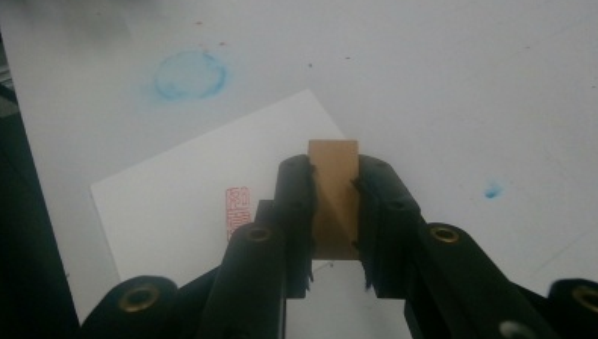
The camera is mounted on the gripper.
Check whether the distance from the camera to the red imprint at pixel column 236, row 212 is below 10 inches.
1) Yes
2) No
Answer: 1
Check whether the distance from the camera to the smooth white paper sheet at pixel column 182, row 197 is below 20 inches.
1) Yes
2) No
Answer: 1
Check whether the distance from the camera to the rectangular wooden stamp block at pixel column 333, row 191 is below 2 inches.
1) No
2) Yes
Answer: 1
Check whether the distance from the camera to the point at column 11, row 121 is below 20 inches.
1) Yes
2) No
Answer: 1
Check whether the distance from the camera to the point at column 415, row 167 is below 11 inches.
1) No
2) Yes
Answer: 2
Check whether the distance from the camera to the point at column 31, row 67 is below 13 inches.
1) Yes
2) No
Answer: 1
